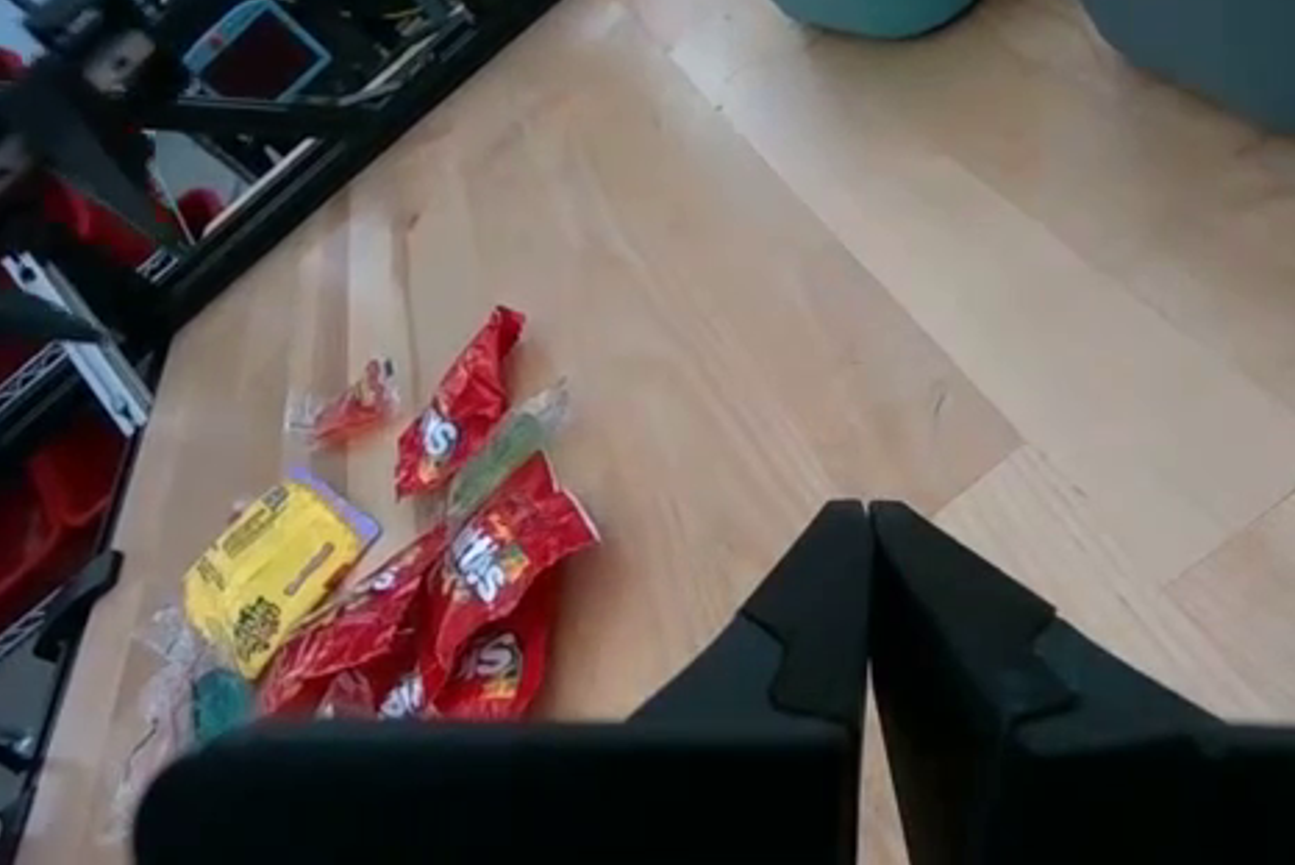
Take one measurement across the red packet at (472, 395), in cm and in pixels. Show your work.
True size ≈ 8.6 cm
Edge pixels: (400, 497), (520, 330)
Apparent size = √((520 − 400)² + (497 − 330)²) = 206 px
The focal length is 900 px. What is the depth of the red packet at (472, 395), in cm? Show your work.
Depth = focal length × true size ÷ apparent size = 900 × 8.6 ÷ 206 = 37.6 cm
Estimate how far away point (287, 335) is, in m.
0.555
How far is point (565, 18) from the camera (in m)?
0.635
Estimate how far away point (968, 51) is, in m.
0.344
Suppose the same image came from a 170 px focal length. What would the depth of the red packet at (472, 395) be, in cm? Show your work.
Depth = focal length × true size ÷ apparent size = 170 × 8.6 ÷ 206 = 7.1 cm
